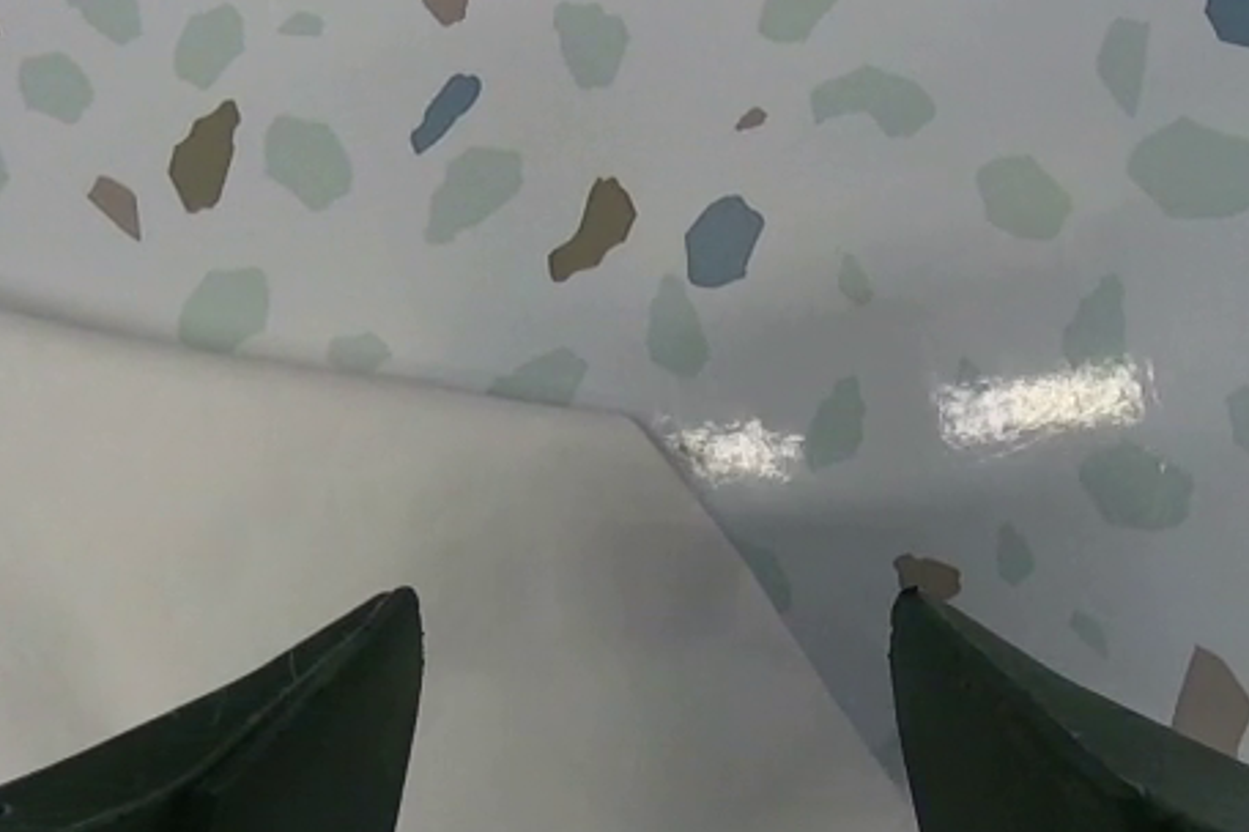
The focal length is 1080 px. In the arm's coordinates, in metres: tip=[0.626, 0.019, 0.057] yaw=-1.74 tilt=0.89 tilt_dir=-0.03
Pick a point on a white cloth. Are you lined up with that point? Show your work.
White cloth: pixel (42, 529)
Going straight down, the gripper lands at: (689, 595)
Error right in the image ≈ -0.124 m
Error up in the image ≈ 0.010 m
Image right, in the arm's axes = (cos(yaw), sin(yaw)) = (cos(-1.74), sin(-1.74)) = (-0.168, -0.986)
Image up, in the arm's axes = (-sin(yaw), cos(yaw)) = (0.986, -0.168)
Move = error right × image right + error up × image up = -0.124 × (-0.168, -0.986) + 0.010 × (0.986, -0.168) = (0.031, 0.121) m
New position = tip + move = (0.626, 0.019) + (0.031, 0.121) = (0.657, 0.140) m
Distance to move = √(0.031² + 0.121²) = 0.125 m
Lined up (within 0.02 m)? 0.125 ≥ 0.02, so no
